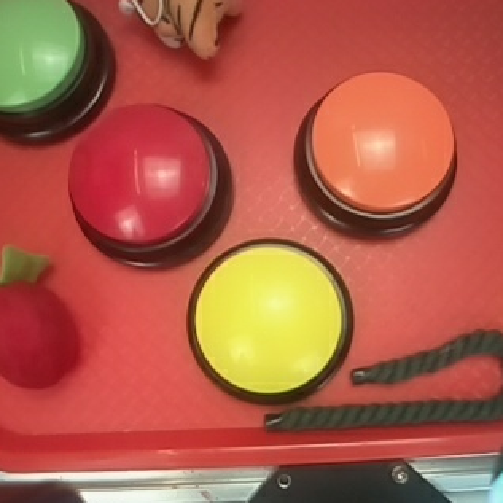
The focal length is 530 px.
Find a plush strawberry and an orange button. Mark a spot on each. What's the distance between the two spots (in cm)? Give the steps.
Plush strawberry: pixel (26, 328), depth ≈ 25.6 cm
Orange button: pixel (379, 147), depth ≈ 26.3 cm
Difference in the image plane ≈ 19.8 cm
Depth difference = 26.3 − 25.6 = 0.7 cm
Total distance = √(difference in the image plane² + depth difference²) = √(19.8² + 0.7²) = 19.8 cm
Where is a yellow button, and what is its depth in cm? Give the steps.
Position in the image: (272, 314)
Opposite edges: (190, 322), (350, 322)
Span in the image = 350 − 190 = 160 px
Physical span ≈ 8.0 cm
Depth = focal length × physical span ÷ span in the image = 530 × 8.0 ÷ 160 = 26.5 cm
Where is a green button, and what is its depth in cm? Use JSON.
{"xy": [19, 48], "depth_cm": 26.4}
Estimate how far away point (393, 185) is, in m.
0.26
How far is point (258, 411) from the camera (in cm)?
29.1
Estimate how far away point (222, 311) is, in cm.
25.5
